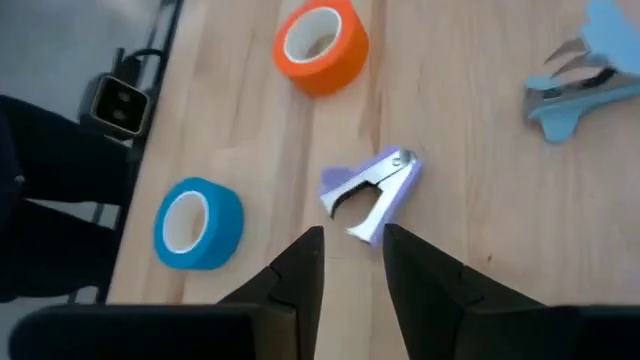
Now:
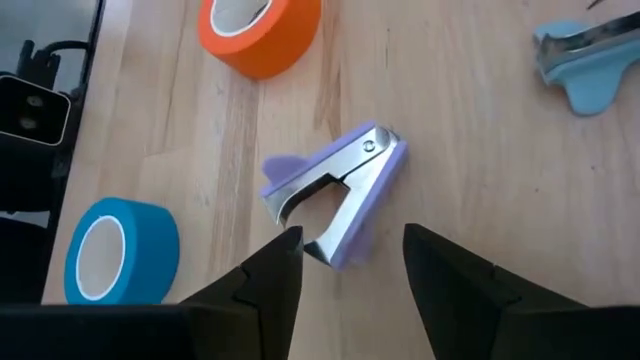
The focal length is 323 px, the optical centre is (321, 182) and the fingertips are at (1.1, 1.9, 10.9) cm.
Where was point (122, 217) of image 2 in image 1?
[204, 193]
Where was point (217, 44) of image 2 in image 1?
[290, 68]
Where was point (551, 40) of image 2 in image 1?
[533, 90]
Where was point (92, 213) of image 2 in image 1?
[179, 188]
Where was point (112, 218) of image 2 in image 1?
[196, 193]
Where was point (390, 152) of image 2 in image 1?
[411, 167]
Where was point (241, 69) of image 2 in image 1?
[305, 88]
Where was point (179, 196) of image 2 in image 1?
[245, 182]
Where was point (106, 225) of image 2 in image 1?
[191, 198]
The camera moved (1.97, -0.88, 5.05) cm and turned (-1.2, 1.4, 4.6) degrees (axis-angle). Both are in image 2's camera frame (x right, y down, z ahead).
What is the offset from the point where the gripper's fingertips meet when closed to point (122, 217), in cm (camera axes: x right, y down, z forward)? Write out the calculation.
In image 1: (204, 193)
Lens distortion: small
Corrected for the turn = (204, 193) rotated by (1.2, -1.4, -4.6) degrees = (196, 196)
Disparity in x = 196 − 122 = 74 px
Pixels from centre = 196 − 321 = -125 px
Depth = (focal length × move right − pixels from centre × move ahead) ÷ disparity = (323 × 1.97 − (-125) × 5.05) ÷ 74 = (636.31 − (-631.25)) ÷ 74 = 1267.56 ÷ 74 = 17.1 cm
Right of the camera = (x − centre x) × depth ÷ focal length = (122 − 321) × 17.1 ÷ 323 = -10.5 cm
Down from the camera = (y − centre y) × depth ÷ focal length = (217 − 182) × 17.1 ÷ 323 = 1.9 cm
Offset = (right, down, depth) − fingertips = (-10.5, 1.9, 17.1) − (1.1, 1.9, 10.9) = (-11.6, 0.0, 6.2) cm
Between the fingers? no
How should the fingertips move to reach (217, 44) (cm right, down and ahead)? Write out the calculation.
In image 1: (290, 68)
Lens distortion: small
Corrected for the turn = (290, 68) rotated by (1.2, -1.4, -4.6) degrees = (272, 63)
Disparity in x = 272 − 217 = 55 px
Pixels from centre = 272 − 321 = -49 px
Depth = (focal length × move right − pixels from centre × move ahead) ÷ disparity = (323 × 1.97 − (-49) × 5.05) ÷ 55 = (636.31 − (-247.45)) ÷ 55 = 883.76 ÷ 55 = 16.1 cm
Right of the camera = (x − centre x) × depth ÷ focal length = (217 − 321) × 16.1 ÷ 323 = -5.2 cm
Down from the camera = (y − centre y) × depth ÷ focal length = (44 − 182) × 16.1 ÷ 323 = -6.9 cm
Offset = (right, down, depth) − fingertips = (-5.2, -6.9, 16.1) − (1.1, 1.9, 10.9) = (-6.3, -8.8, 5.2) cm
Between the fingers? no
